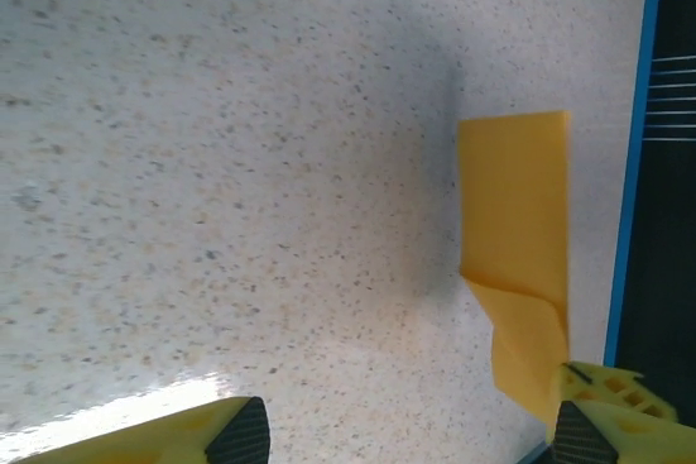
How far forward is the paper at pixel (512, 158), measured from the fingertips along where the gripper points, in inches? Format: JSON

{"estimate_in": 8.1}

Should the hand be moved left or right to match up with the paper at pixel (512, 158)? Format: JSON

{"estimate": "right"}

